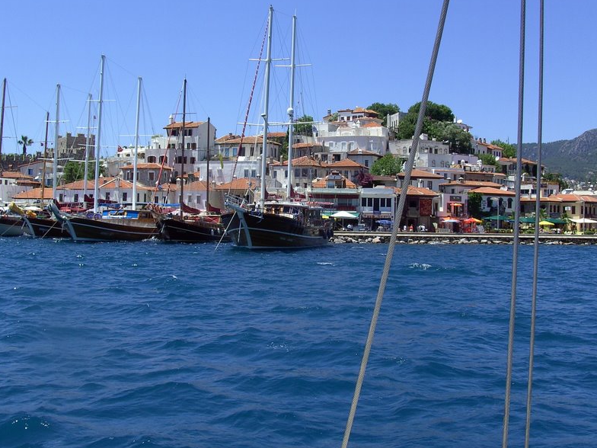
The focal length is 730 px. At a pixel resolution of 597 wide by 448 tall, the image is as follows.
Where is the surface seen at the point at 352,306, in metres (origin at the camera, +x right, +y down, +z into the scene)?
(1.49, 2.29, 20.42)

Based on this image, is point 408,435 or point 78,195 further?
point 78,195

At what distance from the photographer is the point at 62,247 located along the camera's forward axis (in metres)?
43.4

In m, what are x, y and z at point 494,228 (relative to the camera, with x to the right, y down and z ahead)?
(18.91, 0.40, 70.59)

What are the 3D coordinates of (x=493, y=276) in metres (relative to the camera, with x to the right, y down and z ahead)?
(8.14, 2.20, 30.59)

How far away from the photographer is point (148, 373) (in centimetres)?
1183

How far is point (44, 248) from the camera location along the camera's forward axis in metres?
42.4

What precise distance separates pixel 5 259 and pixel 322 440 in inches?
1142

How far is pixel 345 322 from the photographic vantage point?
17.6 metres

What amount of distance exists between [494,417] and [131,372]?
5681 mm

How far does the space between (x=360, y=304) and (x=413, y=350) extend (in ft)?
22.1

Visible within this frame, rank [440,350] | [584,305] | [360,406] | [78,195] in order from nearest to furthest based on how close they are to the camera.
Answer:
[360,406], [440,350], [584,305], [78,195]

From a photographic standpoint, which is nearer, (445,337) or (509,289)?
(445,337)

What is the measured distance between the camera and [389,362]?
1303cm

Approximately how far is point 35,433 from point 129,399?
161 cm

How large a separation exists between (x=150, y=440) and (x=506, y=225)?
6955 centimetres

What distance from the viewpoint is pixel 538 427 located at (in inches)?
375

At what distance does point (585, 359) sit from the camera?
45.1ft

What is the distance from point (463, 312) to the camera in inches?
768

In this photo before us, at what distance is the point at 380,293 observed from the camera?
4527mm

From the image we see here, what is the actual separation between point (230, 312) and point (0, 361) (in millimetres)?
7193

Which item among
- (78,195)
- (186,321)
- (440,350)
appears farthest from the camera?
(78,195)

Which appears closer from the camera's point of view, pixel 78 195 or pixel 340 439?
pixel 340 439
